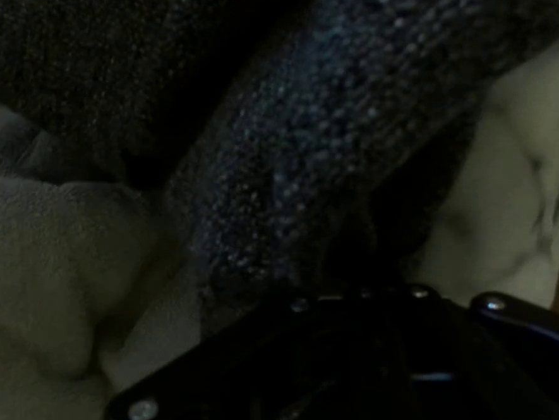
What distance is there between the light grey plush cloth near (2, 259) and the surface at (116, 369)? 0.090 m
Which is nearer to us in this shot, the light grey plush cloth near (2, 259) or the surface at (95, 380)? the light grey plush cloth near (2, 259)
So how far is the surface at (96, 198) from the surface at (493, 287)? 0.188 m
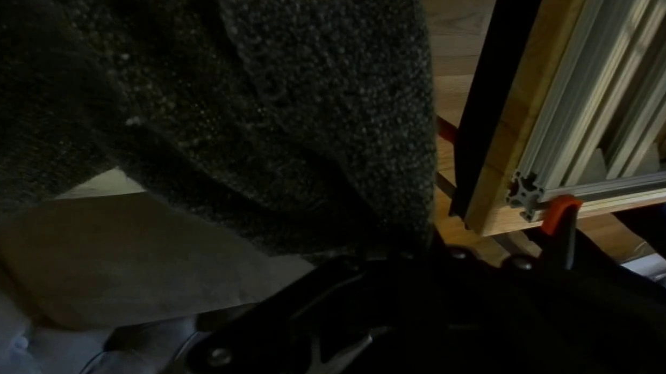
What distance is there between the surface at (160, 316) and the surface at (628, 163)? 0.714 m
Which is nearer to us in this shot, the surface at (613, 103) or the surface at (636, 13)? the surface at (636, 13)
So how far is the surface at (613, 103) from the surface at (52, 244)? 0.677 m
